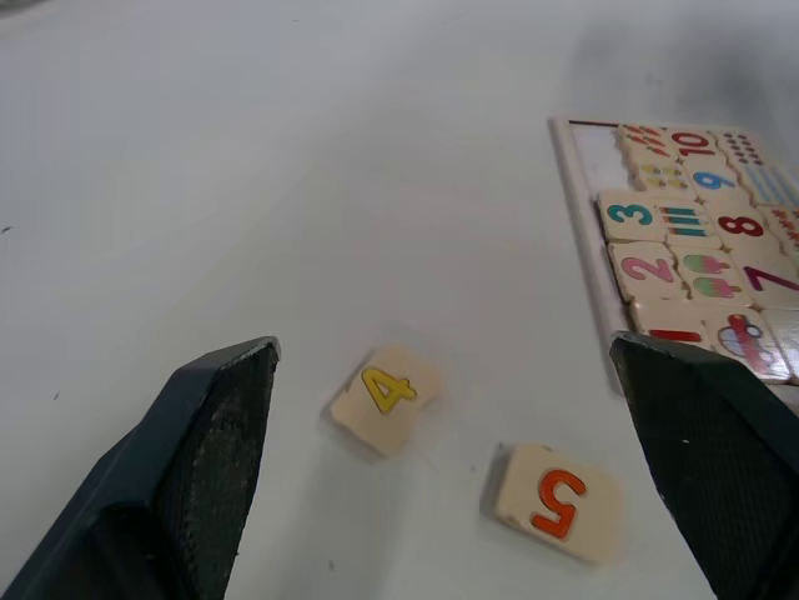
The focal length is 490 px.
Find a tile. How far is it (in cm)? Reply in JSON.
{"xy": [558, 500], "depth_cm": 15.9}
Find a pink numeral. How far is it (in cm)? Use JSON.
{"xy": [662, 271], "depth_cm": 22.8}
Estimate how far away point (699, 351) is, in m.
0.083
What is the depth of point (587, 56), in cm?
38.4
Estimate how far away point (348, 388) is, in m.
0.188
